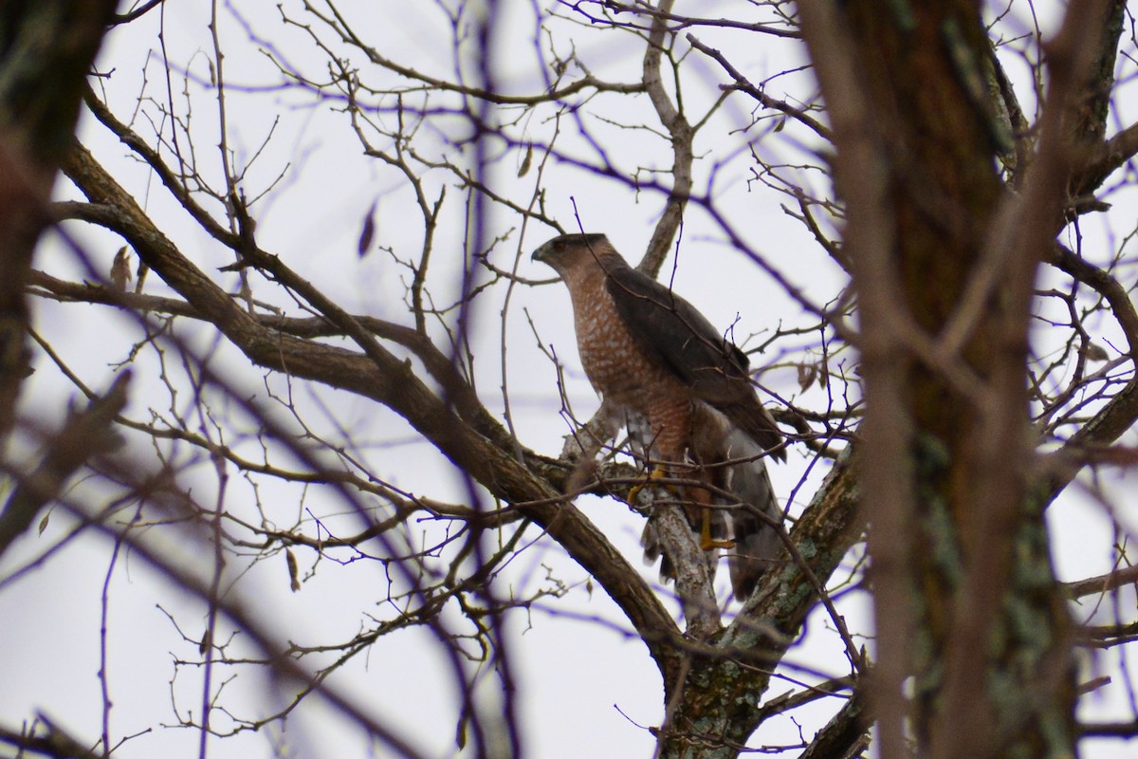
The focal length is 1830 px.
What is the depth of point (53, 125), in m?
0.90
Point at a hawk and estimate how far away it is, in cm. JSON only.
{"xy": [676, 398], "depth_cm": 189.9}
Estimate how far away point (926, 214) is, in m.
0.95
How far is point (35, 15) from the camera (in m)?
0.90
